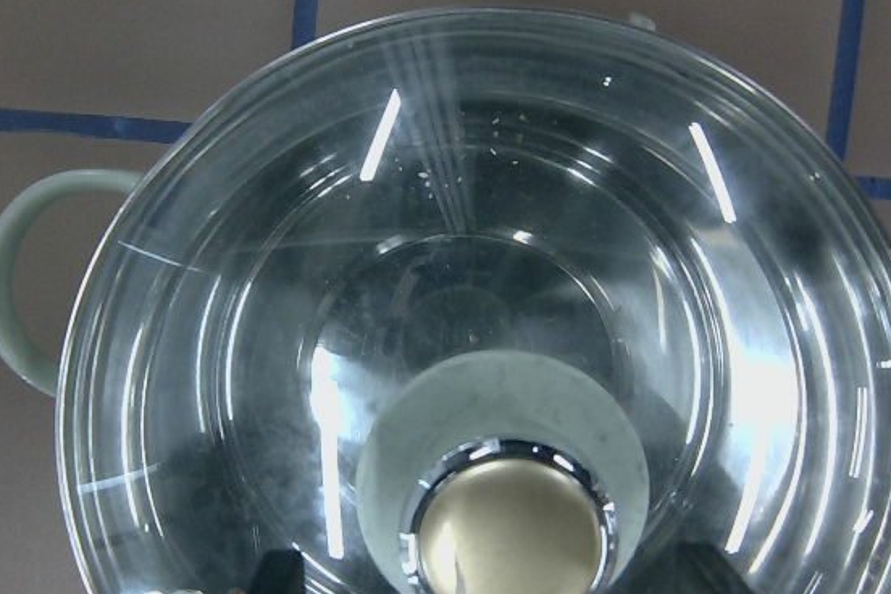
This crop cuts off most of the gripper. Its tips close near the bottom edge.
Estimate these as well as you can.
How much does the wrist need to advance for the fingertips to be even with the lid at pixel (472, 262)?
0.11 m more.
Within 0.03 m, is the end effector aimed at the lid at pixel (472, 262)?
no
